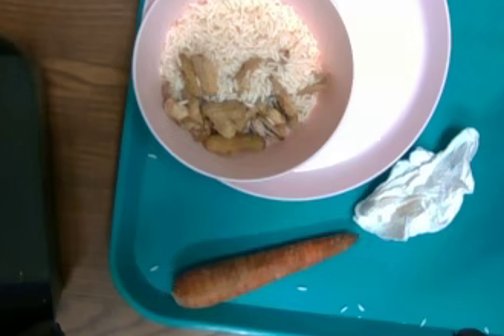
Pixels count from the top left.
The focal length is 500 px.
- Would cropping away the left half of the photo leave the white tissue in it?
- Yes
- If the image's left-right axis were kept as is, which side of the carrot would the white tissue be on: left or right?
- Right
